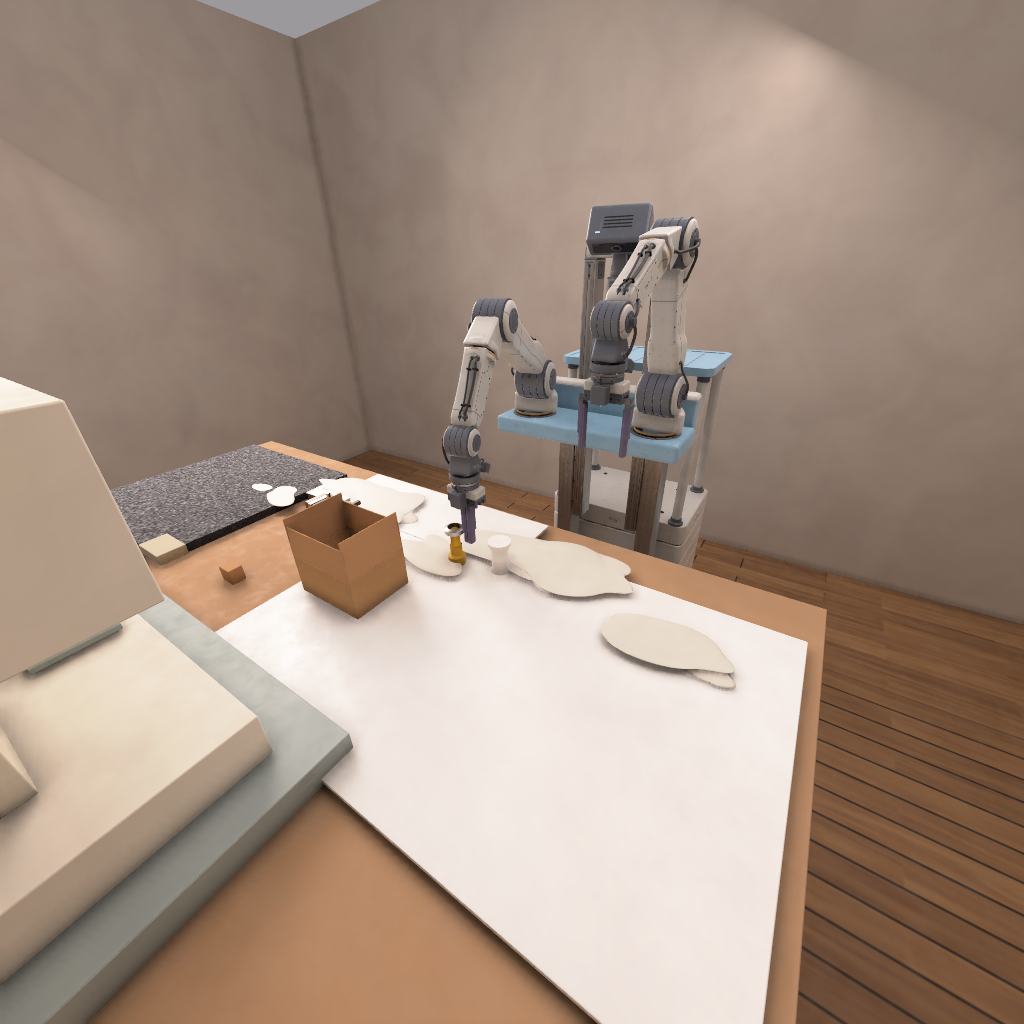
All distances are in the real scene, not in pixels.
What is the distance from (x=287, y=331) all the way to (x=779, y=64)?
2.972m

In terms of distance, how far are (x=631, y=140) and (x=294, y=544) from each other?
2.255 metres

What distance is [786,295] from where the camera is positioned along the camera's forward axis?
1932mm

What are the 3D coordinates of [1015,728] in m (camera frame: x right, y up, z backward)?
(1.719, -0.739, -1.532)

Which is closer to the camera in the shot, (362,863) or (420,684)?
(362,863)

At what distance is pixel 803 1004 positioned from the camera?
3.209 ft

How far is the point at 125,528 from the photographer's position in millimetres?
321

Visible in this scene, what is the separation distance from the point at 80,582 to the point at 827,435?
8.225 feet

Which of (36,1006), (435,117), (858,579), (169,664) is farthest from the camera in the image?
(435,117)

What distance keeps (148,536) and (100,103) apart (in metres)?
2.380

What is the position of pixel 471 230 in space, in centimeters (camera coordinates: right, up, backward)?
(-23.5, 163.7, -260.8)

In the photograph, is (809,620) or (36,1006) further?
(809,620)

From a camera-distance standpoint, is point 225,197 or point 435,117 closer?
point 435,117

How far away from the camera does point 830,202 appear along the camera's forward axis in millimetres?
1739

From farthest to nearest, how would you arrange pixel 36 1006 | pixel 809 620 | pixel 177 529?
pixel 177 529 → pixel 809 620 → pixel 36 1006

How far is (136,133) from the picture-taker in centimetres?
225.2

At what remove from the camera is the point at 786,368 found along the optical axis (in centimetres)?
204.2

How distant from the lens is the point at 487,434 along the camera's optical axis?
318.5 centimetres

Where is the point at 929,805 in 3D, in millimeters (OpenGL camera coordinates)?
(1233, -867, -1324)

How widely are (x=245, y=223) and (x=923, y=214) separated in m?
3.388

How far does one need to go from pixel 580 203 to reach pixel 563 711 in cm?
239.7

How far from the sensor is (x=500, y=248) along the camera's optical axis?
2.556 meters

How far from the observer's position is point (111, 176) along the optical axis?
2.216 metres
